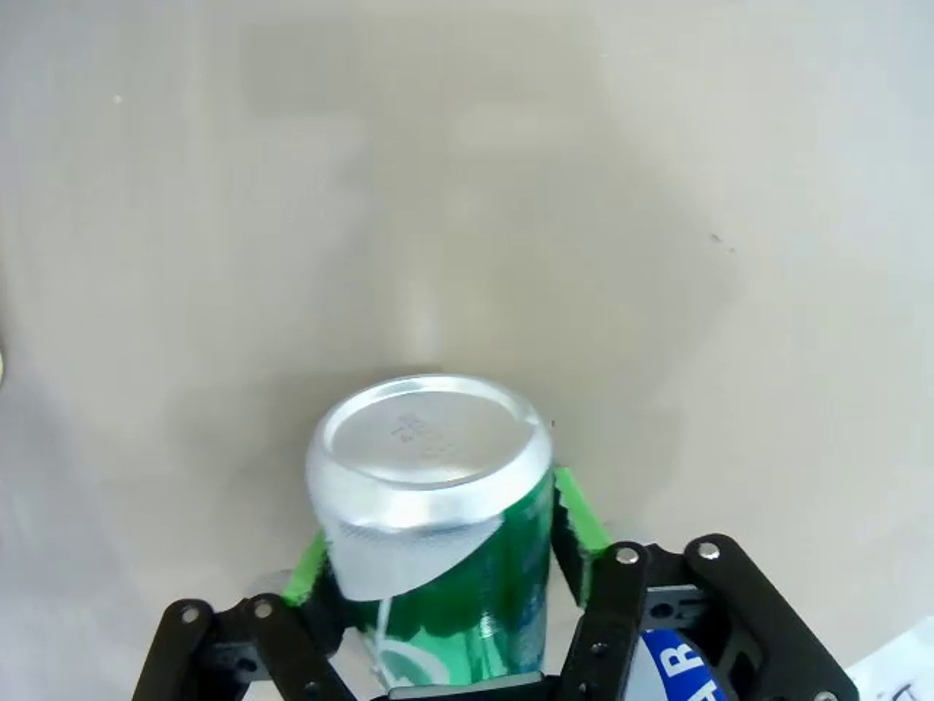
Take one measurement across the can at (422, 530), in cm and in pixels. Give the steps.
Actual size ≈ 4.9 cm
Opposite edges: (326, 536), (549, 523)
Apparent size = √((549 - 326)² + (536 - 523)²) = 223 px
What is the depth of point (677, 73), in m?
0.11
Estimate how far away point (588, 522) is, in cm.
12.4
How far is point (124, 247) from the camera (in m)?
0.11
